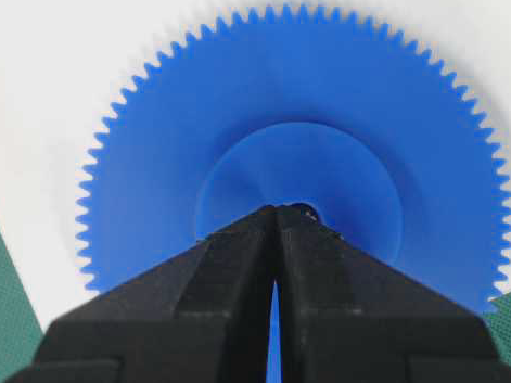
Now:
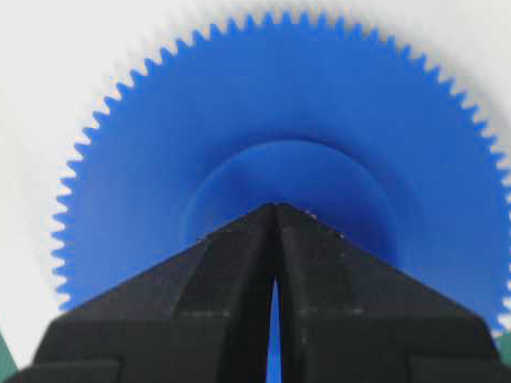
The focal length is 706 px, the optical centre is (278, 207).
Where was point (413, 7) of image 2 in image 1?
[415, 4]
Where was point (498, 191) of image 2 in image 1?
[491, 167]
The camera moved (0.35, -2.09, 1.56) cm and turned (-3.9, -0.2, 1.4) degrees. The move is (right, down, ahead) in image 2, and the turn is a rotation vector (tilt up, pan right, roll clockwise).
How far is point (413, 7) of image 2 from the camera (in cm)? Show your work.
Same point in image 1: (415, 4)
Lens distortion: small
With the camera's turn undone = (415, 4) rotated by (3.9, 0.2, -1.4) degrees = (415, -53)
Shift in y = -53 - 7 = -60 px
Pixels from centre = -53 - 207 = -260 px
Depth = (focal length * move down - pixels from centre * move ahead) / shift = (706 * (-2.09) - (-260) * 1.56) / (-60) = (-1475.54 - (-405.6)) / (-60) = -1069.94 / (-60) = 17.8 cm
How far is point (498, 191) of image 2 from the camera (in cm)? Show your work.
Same point in image 1: (491, 167)
Lens distortion: small
With the camera's turn undone = (491, 167) rotated by (3.9, 0.2, -1.4) degrees = (493, 113)
Shift in y = 113 - 191 = -78 px
Pixels from centre = 113 - 207 = -94 px
Depth = (focal length * move down - pixels from centre * move ahead) / shift = (706 * (-2.09) - (-94) * 1.56) / (-78) = (-1475.54 - (-146.64)) / (-78) = -1328.9 / (-78) = 17.0 cm
